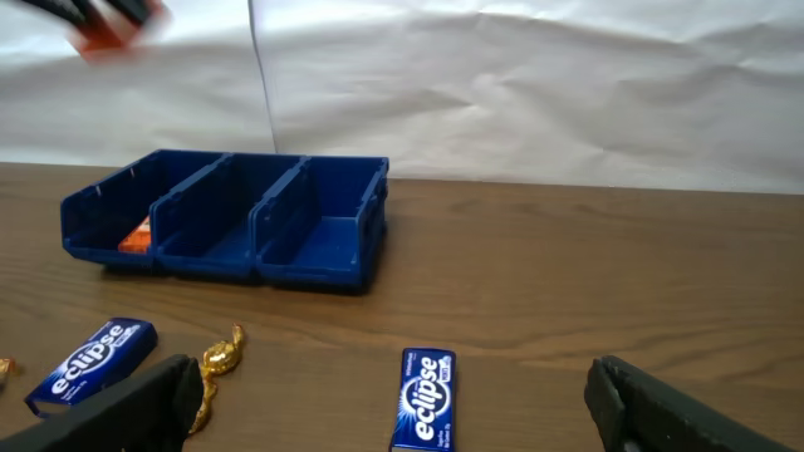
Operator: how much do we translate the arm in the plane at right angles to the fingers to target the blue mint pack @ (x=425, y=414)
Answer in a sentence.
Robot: That's 14 mm right and 145 mm down.
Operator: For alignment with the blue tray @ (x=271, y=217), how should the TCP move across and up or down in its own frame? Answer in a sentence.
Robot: Move the gripper 127 mm left and 102 mm down.
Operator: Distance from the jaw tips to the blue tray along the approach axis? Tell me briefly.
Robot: About 276 mm, forward only.
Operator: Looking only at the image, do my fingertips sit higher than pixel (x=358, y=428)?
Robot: Yes.
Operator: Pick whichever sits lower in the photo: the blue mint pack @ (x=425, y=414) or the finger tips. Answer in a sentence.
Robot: In the photo, the blue mint pack @ (x=425, y=414) appears lower than the finger tips.
